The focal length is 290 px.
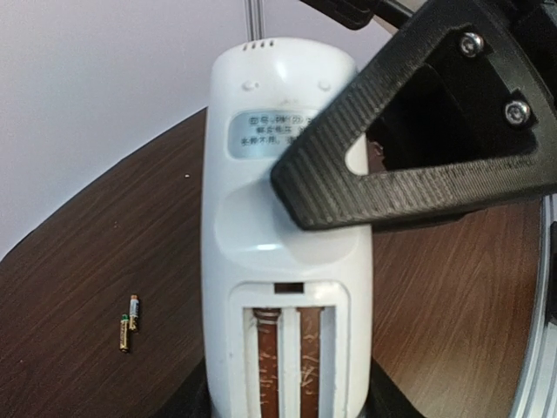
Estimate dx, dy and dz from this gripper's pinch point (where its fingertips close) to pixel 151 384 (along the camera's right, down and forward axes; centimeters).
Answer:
(-13.8, 11.7, 15.2)

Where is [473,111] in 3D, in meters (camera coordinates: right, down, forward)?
(0.054, -0.030, 0.068)

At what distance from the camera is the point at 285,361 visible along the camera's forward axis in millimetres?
64

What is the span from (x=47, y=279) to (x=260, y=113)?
0.444 metres

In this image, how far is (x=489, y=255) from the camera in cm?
33.2

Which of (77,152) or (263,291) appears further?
(77,152)

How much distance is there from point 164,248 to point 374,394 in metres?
0.347

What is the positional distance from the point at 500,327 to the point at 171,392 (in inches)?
14.56

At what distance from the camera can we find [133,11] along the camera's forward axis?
1.288 ft

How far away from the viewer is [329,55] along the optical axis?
69mm

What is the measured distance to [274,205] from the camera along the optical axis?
62mm

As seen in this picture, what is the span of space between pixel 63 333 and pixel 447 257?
1.630ft

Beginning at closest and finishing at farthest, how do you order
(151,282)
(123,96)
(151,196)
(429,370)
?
(429,370), (151,282), (151,196), (123,96)

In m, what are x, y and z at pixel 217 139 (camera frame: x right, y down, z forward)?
(-0.016, -0.019, 0.067)

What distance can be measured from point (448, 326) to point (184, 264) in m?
0.318

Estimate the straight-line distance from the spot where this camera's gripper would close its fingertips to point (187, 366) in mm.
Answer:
218

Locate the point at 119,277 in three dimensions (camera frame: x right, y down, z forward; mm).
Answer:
(-213, 76, 329)

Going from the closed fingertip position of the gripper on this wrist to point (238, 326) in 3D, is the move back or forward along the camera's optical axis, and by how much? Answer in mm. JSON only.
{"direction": "back", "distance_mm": 32}

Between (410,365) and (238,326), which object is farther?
(410,365)

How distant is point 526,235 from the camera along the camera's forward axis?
0.350 metres

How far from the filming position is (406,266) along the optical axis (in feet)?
1.086

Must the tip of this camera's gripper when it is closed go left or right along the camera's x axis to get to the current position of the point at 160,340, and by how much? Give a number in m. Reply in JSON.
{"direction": "left", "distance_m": 0.136}

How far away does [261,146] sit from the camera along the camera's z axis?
0.063 meters

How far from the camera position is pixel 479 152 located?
0.074 m

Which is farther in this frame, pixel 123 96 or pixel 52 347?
pixel 123 96

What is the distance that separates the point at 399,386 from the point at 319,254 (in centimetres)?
25.9

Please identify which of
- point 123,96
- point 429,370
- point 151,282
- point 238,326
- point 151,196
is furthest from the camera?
point 123,96
